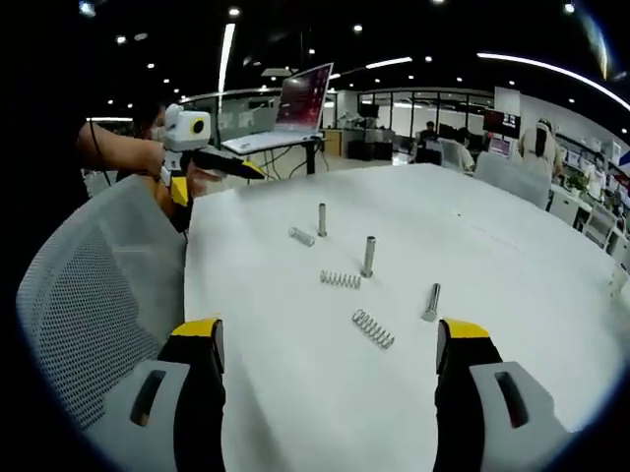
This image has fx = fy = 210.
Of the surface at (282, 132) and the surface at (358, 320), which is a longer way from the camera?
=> the surface at (282, 132)
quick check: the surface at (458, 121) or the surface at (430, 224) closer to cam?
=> the surface at (430, 224)
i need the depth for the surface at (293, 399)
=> about 5.2 in
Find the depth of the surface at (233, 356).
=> about 6.5 in
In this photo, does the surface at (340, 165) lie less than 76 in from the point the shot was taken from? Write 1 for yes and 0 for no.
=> 0
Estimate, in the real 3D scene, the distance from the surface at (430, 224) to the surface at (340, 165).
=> about 169.1 in
